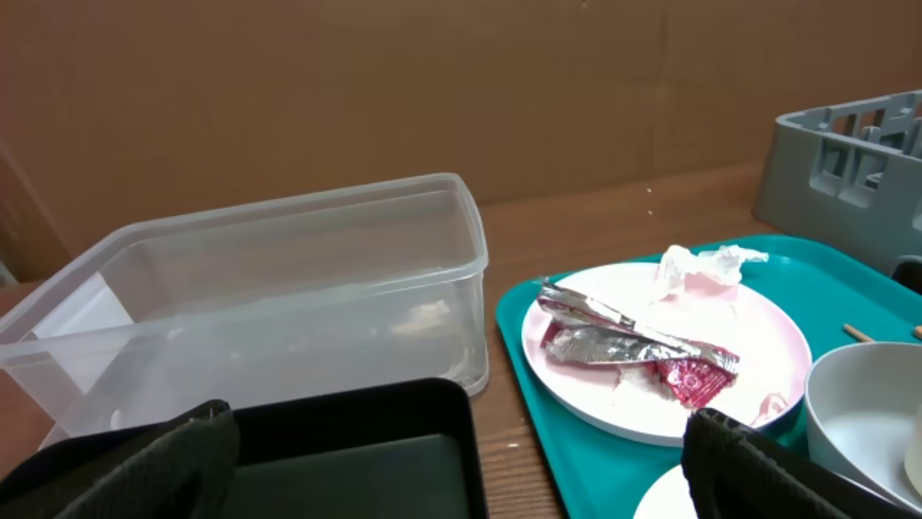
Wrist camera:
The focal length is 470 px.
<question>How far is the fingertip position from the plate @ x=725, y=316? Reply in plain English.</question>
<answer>The gap from the gripper tips to the plate @ x=725, y=316 is around 328 mm.</answer>
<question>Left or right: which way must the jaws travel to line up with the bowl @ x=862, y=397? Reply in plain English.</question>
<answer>Horizontally, the bowl is offset from the gripper to the right.</answer>
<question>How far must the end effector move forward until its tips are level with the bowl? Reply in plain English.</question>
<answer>Moving straight along its axis, the tool tip reaches the level of the bowl after 133 mm.</answer>
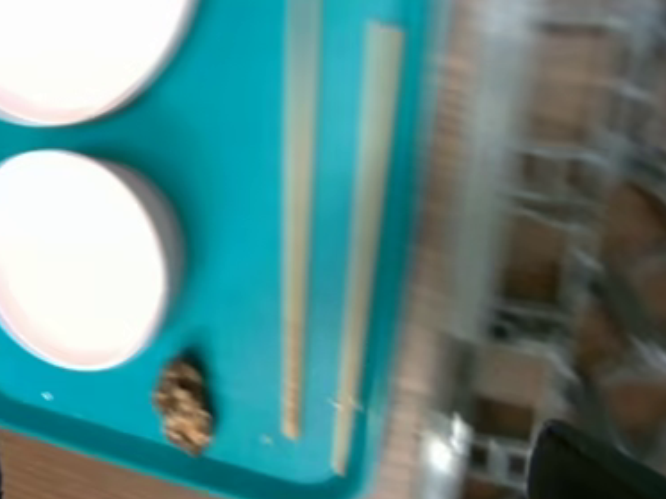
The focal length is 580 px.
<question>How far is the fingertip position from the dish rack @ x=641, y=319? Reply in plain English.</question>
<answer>The gap from the gripper tips to the dish rack @ x=641, y=319 is around 231 mm.</answer>
